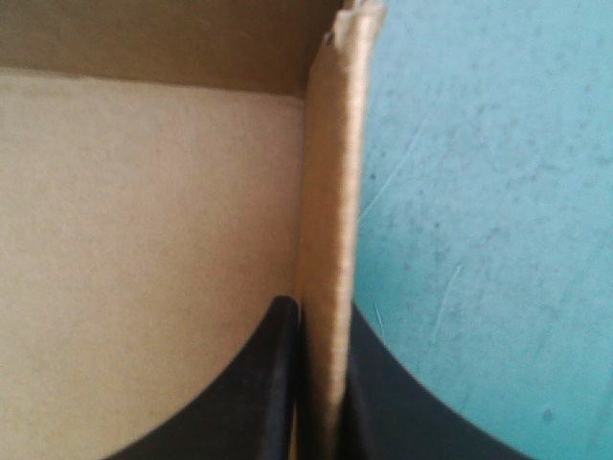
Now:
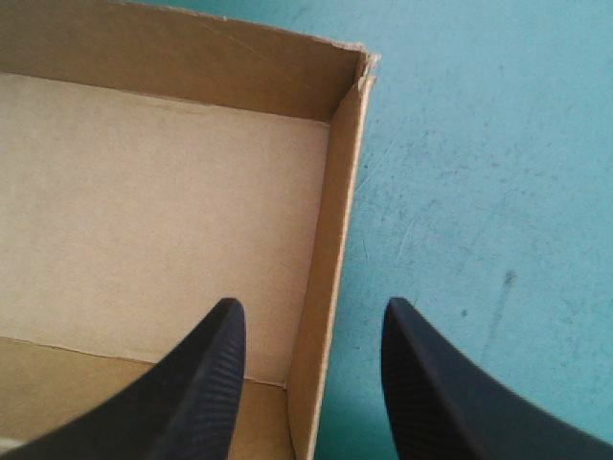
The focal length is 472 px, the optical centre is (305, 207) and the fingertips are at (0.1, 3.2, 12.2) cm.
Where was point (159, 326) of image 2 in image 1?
out of view
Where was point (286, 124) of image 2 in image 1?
[224, 103]
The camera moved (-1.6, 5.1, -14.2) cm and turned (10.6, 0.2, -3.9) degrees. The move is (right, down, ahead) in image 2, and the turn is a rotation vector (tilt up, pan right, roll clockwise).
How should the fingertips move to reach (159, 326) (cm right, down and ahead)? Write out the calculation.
Match in image 1: out of view, so can't triangulate
Estimated depth: about 28.8 cm
Right of the camera = (x - centre x) * depth / focal length = (159 - 305) * 28.8 / 472 = -8.9 cm
Down from the camera = (y - centre y) * depth / focal length = (326 - 207) * 28.8 / 472 = 7.3 cm
From the fingertips = (right, down, depth) - fingertips = (-8.9, 7.3, 28.8) - (0.1, 3.2, 12.2) = (-9.0, 4.1, 16.6) cm
Would the fingertips close on that exact spot? no
